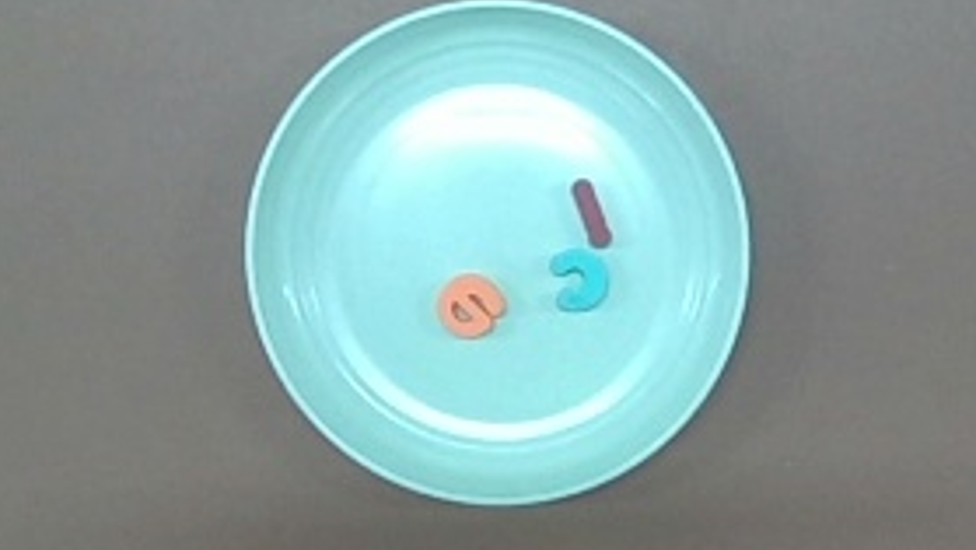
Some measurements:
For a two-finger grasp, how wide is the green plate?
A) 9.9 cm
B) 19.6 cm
B) 19.6 cm

